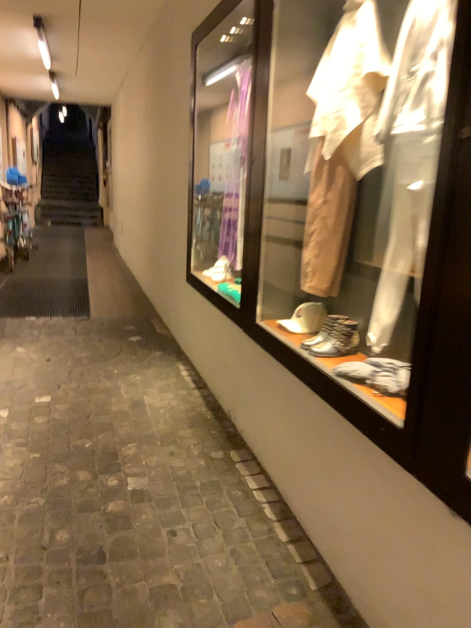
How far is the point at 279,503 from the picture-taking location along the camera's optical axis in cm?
212

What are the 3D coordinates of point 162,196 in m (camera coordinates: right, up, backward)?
(-0.63, 0.96, -4.52)

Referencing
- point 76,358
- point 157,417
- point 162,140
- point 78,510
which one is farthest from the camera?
point 162,140

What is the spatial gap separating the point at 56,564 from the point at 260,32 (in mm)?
2138

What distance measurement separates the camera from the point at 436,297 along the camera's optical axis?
1188mm

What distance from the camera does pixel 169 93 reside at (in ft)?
13.7

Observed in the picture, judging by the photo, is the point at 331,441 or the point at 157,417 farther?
the point at 157,417

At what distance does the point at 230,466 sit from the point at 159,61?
3.67 m

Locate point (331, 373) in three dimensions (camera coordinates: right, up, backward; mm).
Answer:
(319, -217, -1729)

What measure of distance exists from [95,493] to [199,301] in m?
1.56

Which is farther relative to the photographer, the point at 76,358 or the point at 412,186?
the point at 76,358

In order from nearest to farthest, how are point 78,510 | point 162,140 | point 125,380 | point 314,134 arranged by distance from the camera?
point 78,510
point 314,134
point 125,380
point 162,140

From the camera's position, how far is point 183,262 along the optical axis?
3.95m

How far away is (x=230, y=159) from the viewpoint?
325cm

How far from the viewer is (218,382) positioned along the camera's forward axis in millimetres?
3020

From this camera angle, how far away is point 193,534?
1.89 meters

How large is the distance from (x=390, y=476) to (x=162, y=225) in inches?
138

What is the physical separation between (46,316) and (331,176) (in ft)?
10.7

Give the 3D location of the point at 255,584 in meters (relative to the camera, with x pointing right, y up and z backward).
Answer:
(0.07, -0.89, -1.68)

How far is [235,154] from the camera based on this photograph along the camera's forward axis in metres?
3.17

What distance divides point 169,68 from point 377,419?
144 inches

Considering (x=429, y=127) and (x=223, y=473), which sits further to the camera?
(x=223, y=473)

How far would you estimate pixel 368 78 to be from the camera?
1.83m
